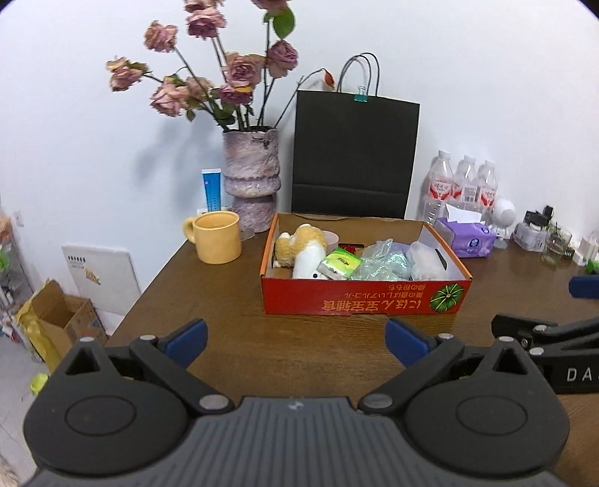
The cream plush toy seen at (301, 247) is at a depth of 45.3 centimetres.
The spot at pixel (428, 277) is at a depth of 44.4 centimetres.
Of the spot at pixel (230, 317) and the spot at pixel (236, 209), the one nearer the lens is the spot at pixel (230, 317).
